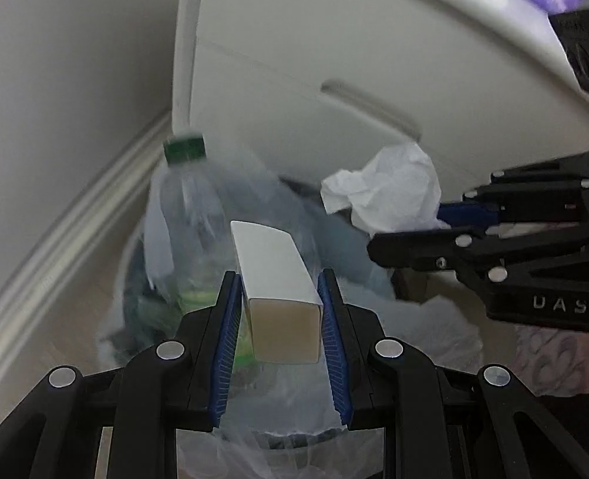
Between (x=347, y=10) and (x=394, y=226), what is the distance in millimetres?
163

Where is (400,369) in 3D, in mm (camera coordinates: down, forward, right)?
(30, 76, 24)

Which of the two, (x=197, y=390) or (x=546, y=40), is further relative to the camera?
(x=546, y=40)

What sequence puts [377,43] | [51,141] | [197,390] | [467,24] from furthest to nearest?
[51,141]
[377,43]
[467,24]
[197,390]

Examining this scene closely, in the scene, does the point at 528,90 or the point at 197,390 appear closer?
the point at 197,390

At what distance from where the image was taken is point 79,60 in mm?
315

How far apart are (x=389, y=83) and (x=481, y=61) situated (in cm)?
7.6

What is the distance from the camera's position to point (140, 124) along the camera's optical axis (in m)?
0.535

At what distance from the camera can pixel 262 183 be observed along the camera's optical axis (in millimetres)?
307

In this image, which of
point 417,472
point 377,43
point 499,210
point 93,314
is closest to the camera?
point 417,472

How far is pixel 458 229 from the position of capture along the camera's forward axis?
14.7 cm

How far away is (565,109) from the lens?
0.199 m

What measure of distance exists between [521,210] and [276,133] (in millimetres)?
246

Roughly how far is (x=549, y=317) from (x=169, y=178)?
245 mm

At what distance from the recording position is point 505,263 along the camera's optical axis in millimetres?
121

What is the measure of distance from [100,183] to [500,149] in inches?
20.73

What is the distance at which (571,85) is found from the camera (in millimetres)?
183

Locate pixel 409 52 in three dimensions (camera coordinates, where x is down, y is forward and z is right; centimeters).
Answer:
(-13.2, 22.6, 8.5)

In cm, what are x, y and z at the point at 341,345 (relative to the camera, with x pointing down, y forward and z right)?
(2.7, 8.9, 1.2)

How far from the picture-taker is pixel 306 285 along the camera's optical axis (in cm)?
11.2

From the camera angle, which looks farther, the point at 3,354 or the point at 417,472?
the point at 3,354

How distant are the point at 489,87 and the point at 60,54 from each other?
40.1cm

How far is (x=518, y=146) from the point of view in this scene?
0.802ft
